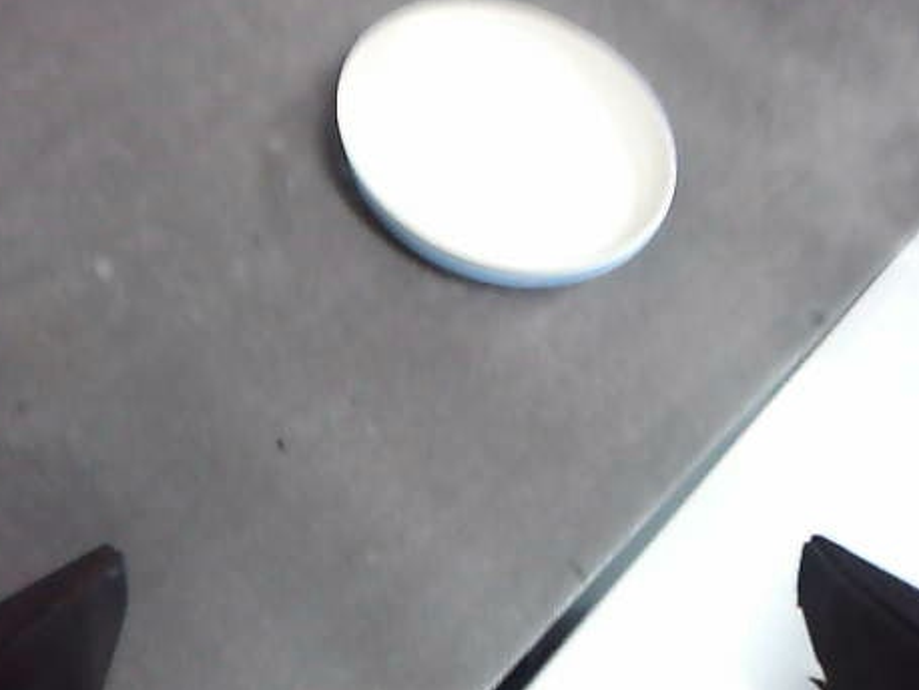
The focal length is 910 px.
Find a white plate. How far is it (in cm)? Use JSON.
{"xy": [512, 147], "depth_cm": 55.6}
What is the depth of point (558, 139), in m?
0.565
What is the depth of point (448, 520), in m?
0.450
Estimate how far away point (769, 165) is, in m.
0.596
